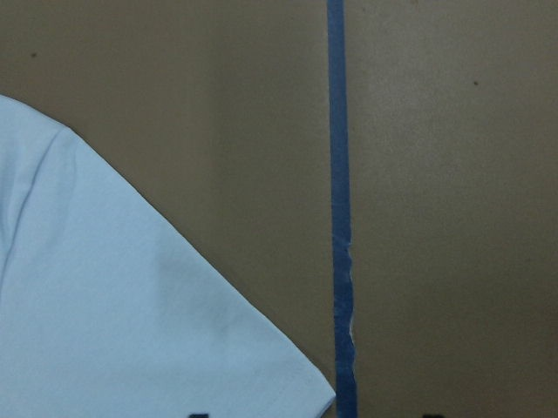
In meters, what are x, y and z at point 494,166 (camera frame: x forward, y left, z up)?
(0.199, -0.106, 0.020)

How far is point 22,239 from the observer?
0.746ft

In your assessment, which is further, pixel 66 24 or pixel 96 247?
pixel 66 24

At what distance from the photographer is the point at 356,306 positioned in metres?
0.194

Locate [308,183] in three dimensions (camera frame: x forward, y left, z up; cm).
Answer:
(21.4, -1.5, 1.3)

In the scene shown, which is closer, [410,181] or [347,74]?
[410,181]

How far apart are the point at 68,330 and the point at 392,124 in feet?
0.667

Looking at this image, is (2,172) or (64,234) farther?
(2,172)

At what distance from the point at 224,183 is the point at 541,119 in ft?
0.543

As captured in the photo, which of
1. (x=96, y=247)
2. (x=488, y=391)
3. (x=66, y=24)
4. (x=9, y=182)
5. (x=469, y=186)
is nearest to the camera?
(x=488, y=391)

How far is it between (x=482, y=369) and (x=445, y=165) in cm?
9.7

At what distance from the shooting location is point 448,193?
0.199m

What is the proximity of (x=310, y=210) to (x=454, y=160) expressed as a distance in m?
0.076

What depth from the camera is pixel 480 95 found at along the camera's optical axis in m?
0.209

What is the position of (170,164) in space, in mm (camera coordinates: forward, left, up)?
(230, 63, 25)

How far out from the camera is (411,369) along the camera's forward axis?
0.602 ft

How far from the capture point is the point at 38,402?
204 mm

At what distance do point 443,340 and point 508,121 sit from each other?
0.113m

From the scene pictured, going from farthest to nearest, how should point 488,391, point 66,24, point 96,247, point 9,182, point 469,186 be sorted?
point 66,24 → point 9,182 → point 96,247 → point 469,186 → point 488,391

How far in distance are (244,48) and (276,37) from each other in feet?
0.067

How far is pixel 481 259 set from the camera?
0.190 m

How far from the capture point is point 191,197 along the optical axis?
223 millimetres

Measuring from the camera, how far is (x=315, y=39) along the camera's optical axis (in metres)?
0.234
